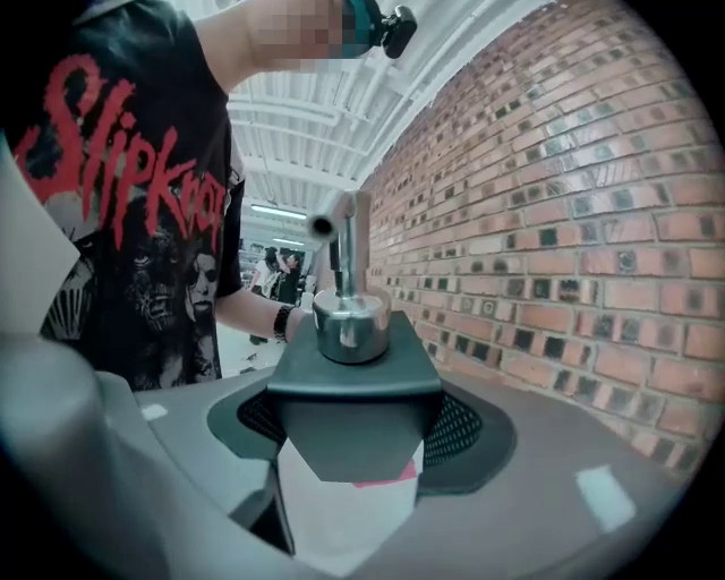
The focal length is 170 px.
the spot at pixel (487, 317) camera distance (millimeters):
402
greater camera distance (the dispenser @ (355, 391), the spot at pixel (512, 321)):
spot at pixel (512, 321)
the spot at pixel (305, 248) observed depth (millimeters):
4848
